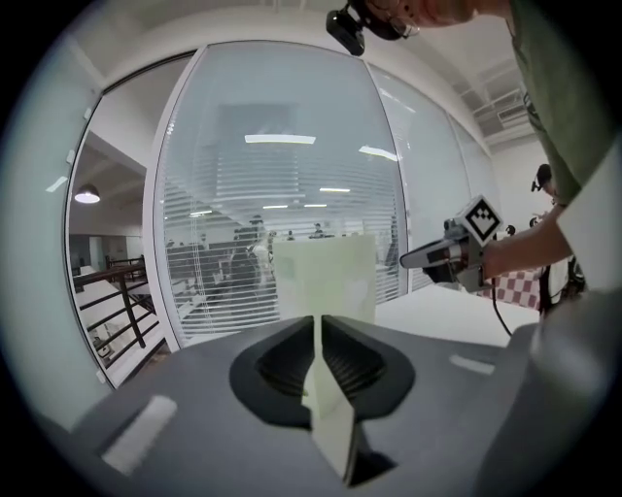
Of pixel (388, 161) and pixel (193, 185), nearest the camera position is pixel (193, 185).
Of pixel (266, 152) and pixel (347, 356), the one farther from the camera is pixel (266, 152).
Comparing how far pixel (441, 224) and pixel (287, 131) are from the camera, the farther is pixel (441, 224).
Measured point to point, pixel (193, 185) and pixel (347, 356) are 0.634 metres apart.
Pixel (274, 149) is at a depth of 0.501 metres.
